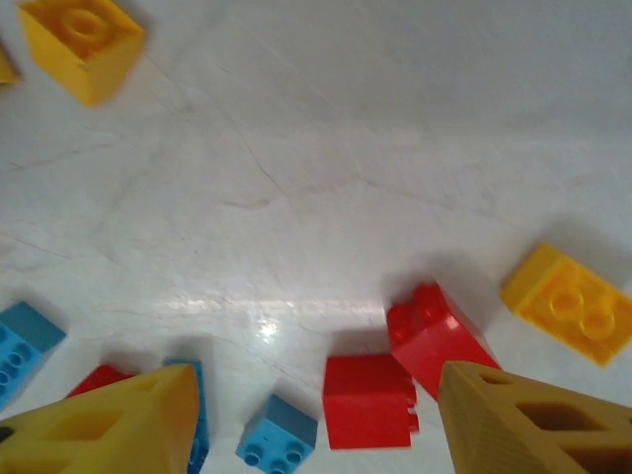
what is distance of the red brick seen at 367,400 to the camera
6.9 in

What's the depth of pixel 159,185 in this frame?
7.4 in

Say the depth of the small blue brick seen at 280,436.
7.9 in

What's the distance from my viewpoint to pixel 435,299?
6.7 in

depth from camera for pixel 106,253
8.0 in

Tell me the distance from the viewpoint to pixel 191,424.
3.5 in

